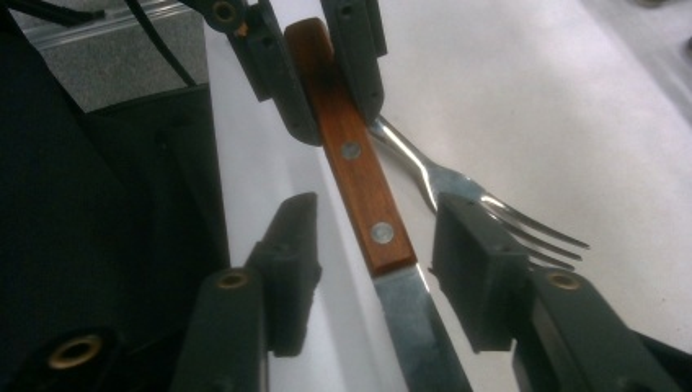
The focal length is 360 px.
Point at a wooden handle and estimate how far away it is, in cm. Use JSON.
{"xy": [368, 200], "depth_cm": 9.8}
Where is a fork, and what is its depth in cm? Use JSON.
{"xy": [441, 180], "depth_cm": 15.8}
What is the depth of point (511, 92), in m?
0.175
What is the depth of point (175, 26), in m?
1.077
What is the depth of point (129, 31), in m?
1.095
